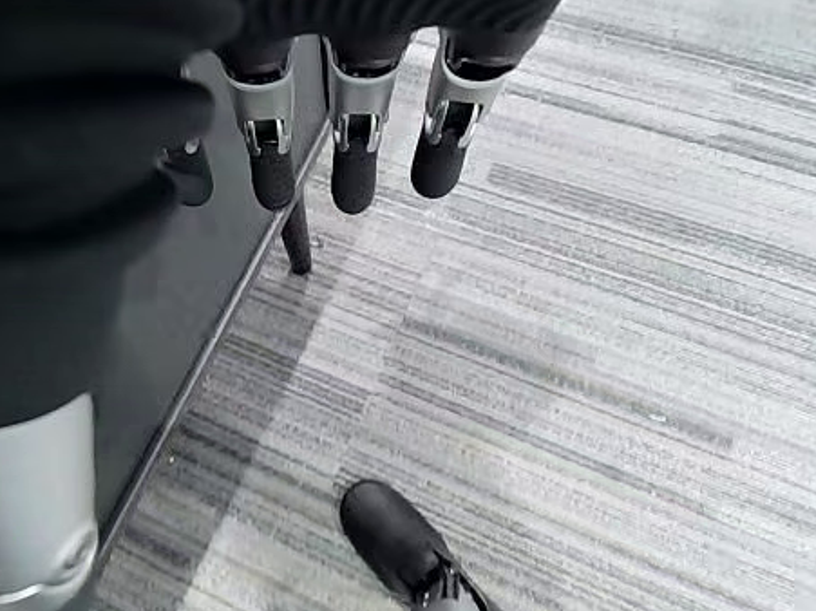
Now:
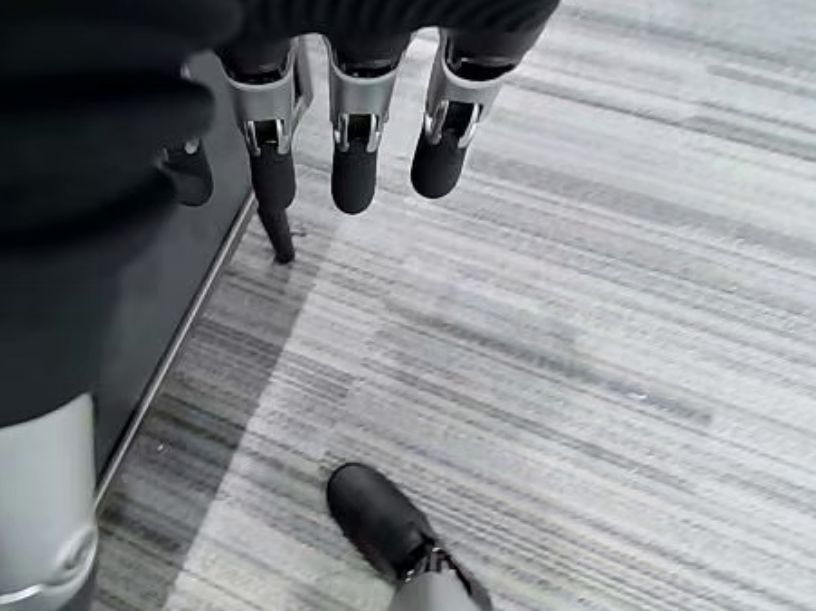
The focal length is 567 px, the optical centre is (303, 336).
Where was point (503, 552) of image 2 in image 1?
[519, 574]
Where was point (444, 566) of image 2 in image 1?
[460, 590]
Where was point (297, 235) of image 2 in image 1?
[314, 247]
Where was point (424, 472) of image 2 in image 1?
[439, 491]
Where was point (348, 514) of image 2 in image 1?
[362, 533]
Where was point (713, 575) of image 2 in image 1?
[732, 601]
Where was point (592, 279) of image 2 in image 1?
[613, 297]
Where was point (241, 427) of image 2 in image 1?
[254, 441]
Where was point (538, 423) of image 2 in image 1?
[556, 444]
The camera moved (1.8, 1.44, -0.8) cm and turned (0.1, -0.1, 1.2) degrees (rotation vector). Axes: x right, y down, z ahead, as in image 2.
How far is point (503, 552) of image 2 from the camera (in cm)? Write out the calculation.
Same point in image 1: (519, 574)
Lens distortion: small
Without the rotation = (519, 574) rotated by (-0.1, 0.1, -1.2) degrees = (525, 571)
Parallax in x = 525 − 503 = 22 px
Pixels from centre = 525 − 303 = 222 px
Depth = (focal length × move right − pixels from centre × move ahead) ÷ parallax = (567 × 1.8 − 222 × (-0.8)) ÷ 22 = (1020.6 − (-177.6)) ÷ 22 = 1198.2 ÷ 22 = 54.5 cm
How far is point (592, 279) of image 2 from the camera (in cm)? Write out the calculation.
Same point in image 1: (613, 297)
Lens distortion: small
Without the rotation = (613, 297) rotated by (-0.1, 0.1, -1.2) degrees = (613, 291)
Parallax in x = 613 − 592 = 21 px
Pixels from centre = 613 − 303 = 310 px
Depth = (focal length × move right − pixels from centre × move ahead) ÷ parallax = (567 × 1.8 − 310 × (-0.8)) ÷ 21 = (1020.6 − (-248)) ÷ 21 = 1268.6 ÷ 21 = 60.4 cm
